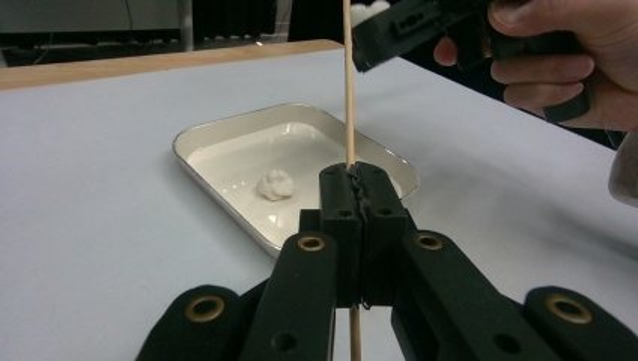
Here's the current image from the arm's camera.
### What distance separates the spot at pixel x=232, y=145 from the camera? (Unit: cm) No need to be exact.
28

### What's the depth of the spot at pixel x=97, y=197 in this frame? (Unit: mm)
207

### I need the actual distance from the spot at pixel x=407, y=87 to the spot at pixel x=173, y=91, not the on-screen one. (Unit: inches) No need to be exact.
12

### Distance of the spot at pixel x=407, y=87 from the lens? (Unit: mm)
477

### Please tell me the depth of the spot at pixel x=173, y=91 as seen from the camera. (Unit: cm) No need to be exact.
33

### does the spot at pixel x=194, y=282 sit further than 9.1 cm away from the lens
Yes.

